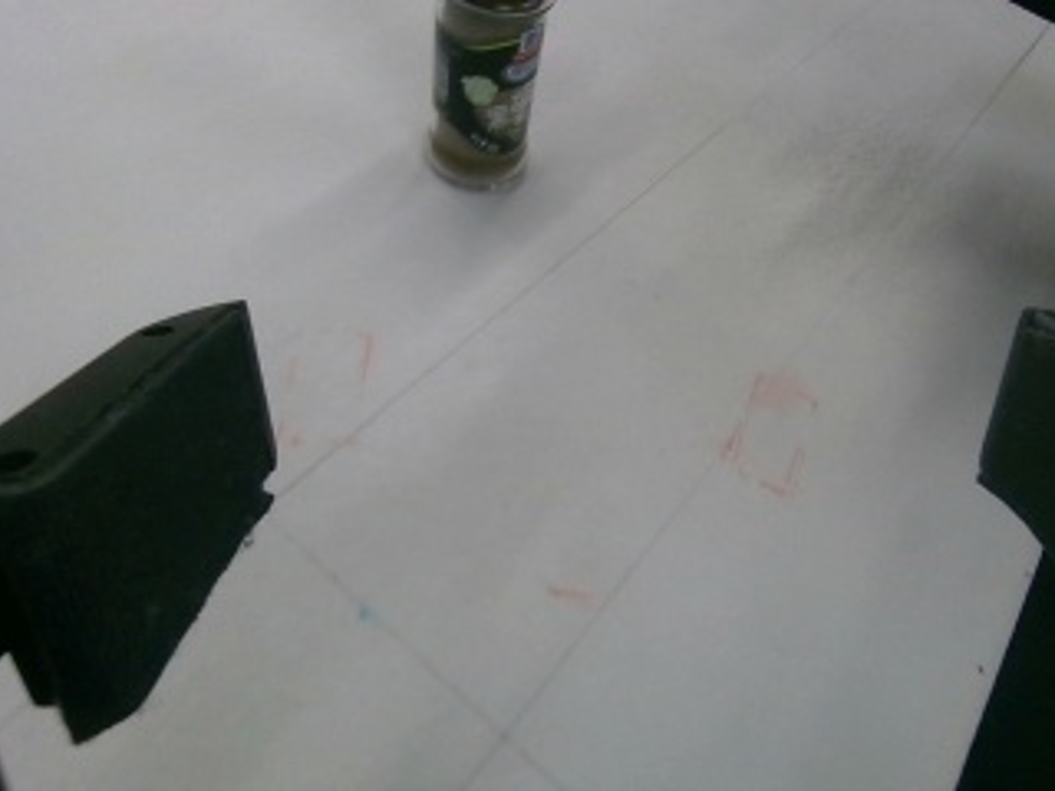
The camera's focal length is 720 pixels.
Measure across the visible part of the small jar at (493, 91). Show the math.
Actual size ≈ 3.4 cm
Endpoints: (438, 84), (532, 97)
Apparent size = sqrt((532 - 438)^2 + (97 - 84)^2) = 95 px
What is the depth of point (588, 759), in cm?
18.4
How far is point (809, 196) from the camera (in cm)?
32.5
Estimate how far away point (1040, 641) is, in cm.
22.7
